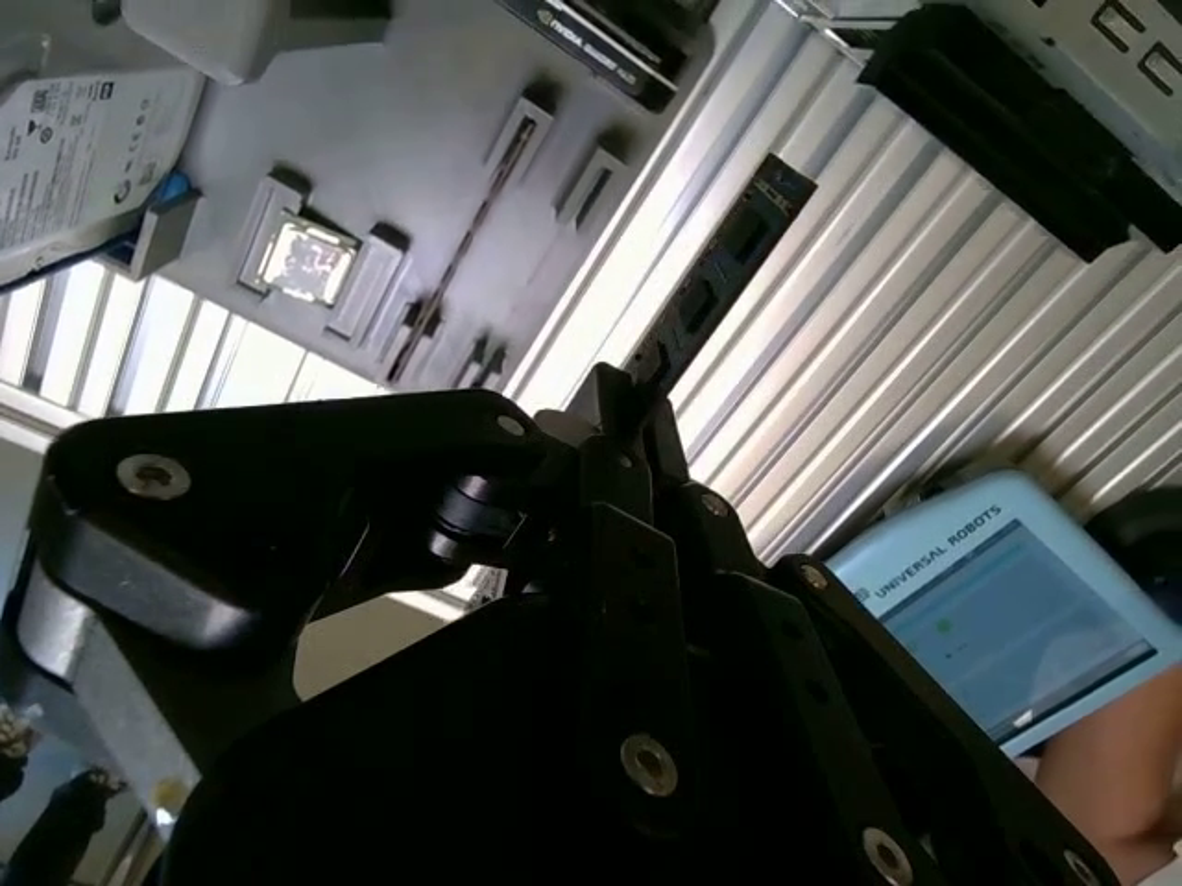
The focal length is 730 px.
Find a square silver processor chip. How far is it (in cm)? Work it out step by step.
Pixel: (309, 257)
Edge pixels: (292, 296), (321, 226)
Span in the image = √((321 − 292)² + (296 − 226)²) = 76 px
Actual span ≈ 3.5 cm
Depth = focal length × actual span ÷ span in the image = 730 × 3.5 ÷ 76 = 33.6 cm
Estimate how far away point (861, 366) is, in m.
0.374
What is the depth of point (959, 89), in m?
0.176
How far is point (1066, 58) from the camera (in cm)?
15.1
